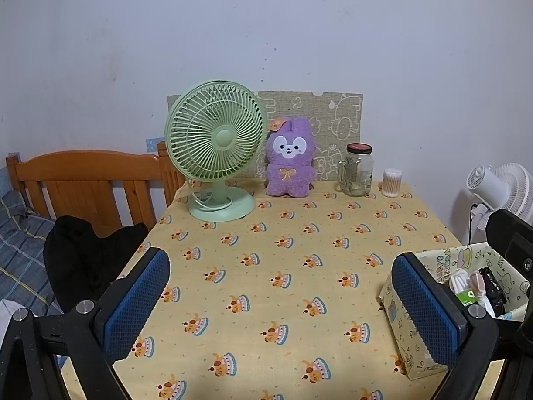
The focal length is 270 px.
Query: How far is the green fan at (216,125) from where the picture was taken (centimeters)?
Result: 51.3 cm
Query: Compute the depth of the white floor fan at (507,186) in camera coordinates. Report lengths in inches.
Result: 26.5 in
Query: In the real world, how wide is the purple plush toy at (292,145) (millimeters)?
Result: 127 mm
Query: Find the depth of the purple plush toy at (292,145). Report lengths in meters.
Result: 0.732 m
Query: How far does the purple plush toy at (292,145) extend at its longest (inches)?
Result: 8.6 in
